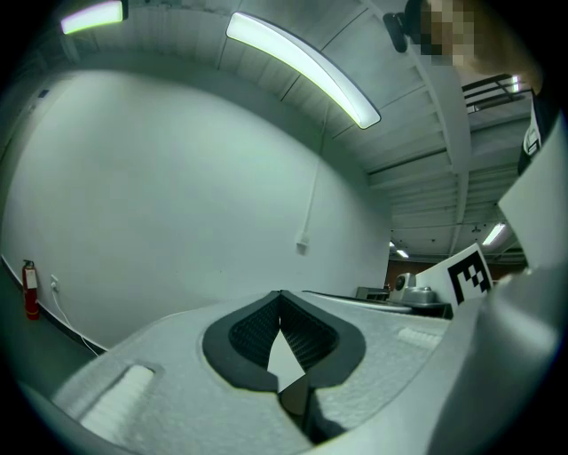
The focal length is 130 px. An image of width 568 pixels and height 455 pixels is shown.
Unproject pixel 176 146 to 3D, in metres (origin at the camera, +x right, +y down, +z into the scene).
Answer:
(-0.662, -0.497, 0.614)

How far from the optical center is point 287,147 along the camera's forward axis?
1018mm

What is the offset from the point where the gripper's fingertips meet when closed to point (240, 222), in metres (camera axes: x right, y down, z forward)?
(-0.283, -0.081, 0.701)

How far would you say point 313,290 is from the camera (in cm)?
107.2

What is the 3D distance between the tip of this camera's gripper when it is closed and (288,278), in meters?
0.911

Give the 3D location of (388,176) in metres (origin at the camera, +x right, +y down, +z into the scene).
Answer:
(1.388, -0.676, 1.455)

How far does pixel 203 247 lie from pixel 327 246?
0.988 metres

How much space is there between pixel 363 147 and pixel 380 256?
156.6cm

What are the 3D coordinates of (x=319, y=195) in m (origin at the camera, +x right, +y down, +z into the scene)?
(0.313, -0.278, 1.157)

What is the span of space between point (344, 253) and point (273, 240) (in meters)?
0.820

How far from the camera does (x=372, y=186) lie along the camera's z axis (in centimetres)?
164.6

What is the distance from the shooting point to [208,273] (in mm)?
696

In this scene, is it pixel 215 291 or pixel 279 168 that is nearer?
pixel 215 291

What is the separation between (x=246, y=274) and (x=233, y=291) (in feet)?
0.452

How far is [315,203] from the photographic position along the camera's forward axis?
3.705 ft

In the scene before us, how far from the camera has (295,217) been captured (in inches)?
40.18

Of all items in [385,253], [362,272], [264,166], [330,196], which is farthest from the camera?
[385,253]

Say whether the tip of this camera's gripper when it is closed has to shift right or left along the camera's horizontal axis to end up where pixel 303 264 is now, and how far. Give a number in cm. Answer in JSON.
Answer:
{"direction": "right", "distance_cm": 14.3}

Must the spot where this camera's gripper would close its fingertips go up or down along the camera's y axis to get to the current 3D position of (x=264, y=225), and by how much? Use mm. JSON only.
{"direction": "up", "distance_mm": 65}

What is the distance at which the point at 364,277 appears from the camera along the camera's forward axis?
1503 mm

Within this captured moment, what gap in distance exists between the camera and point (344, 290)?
129.2cm

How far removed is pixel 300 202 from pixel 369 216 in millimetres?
1181

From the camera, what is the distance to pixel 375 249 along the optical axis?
169.0 centimetres

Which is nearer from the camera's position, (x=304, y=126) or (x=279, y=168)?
(x=279, y=168)

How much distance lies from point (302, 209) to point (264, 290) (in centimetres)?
66.9

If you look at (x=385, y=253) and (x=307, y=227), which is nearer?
(x=307, y=227)

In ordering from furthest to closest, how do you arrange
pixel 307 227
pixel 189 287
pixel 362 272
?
pixel 362 272 → pixel 307 227 → pixel 189 287
